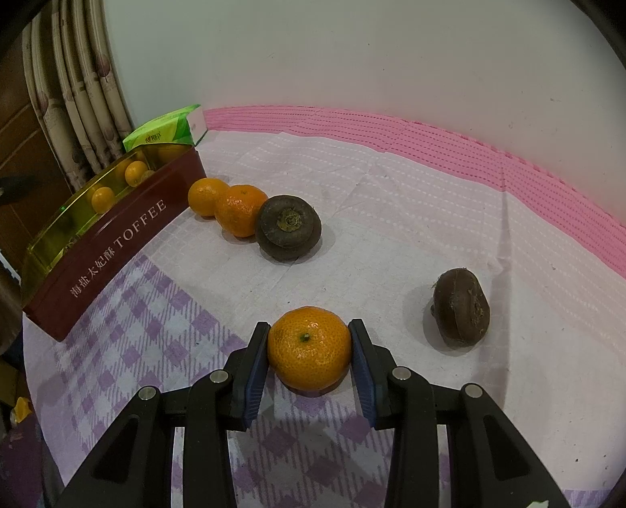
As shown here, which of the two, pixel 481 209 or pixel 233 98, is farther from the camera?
pixel 233 98

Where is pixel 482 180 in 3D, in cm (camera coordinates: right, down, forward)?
(18.9, -8.4, 22.0)

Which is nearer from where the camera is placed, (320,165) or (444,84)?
(320,165)

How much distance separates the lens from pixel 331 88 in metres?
0.377

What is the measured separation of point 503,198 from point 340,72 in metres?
0.331

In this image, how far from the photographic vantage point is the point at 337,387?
10.7cm

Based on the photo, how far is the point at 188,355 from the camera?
0.119m

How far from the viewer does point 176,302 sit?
143 millimetres

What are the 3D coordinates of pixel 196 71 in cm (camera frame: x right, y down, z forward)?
(-30.9, -49.9, 48.0)

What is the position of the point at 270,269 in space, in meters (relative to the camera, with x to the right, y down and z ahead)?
(-0.028, 0.010, 0.159)

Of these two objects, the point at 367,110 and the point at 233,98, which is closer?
the point at 367,110

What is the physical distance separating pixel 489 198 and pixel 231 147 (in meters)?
0.324

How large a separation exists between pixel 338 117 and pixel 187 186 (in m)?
0.269

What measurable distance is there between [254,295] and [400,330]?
3.43 inches

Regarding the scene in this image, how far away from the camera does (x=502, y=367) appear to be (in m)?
0.088

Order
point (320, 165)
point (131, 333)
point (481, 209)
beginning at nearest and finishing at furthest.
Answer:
point (131, 333) → point (481, 209) → point (320, 165)

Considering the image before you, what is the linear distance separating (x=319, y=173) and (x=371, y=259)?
11.8 cm

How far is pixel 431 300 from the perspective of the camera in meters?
0.134

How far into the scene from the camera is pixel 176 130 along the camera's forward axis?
314 millimetres

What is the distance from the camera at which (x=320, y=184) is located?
223mm

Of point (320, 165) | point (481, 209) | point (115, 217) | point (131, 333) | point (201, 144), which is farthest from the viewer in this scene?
point (201, 144)

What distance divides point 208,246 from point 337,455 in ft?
0.536

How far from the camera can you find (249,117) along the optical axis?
419 mm
